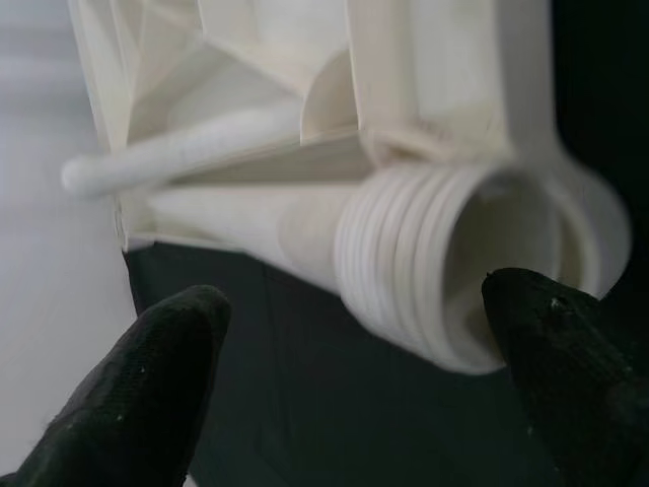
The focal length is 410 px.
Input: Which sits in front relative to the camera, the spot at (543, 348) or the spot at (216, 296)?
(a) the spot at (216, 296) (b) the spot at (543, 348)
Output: (b) the spot at (543, 348)
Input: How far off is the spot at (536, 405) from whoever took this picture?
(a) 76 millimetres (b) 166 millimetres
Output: (a) 76 millimetres
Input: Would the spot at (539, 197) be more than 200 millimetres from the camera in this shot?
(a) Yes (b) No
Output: (b) No
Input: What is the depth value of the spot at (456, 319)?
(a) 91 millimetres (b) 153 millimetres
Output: (a) 91 millimetres
